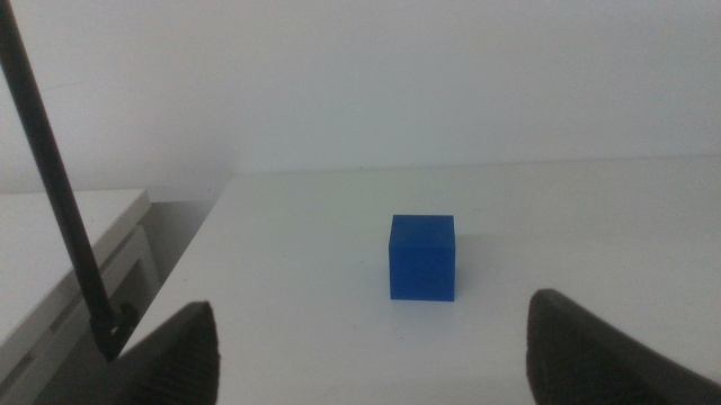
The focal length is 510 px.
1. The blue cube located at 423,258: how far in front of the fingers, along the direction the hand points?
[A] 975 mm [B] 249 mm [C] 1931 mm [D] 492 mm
[B]
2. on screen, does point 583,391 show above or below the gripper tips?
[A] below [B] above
[A]
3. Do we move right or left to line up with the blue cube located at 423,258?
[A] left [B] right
[B]
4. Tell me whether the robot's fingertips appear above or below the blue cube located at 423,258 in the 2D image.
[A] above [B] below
[B]
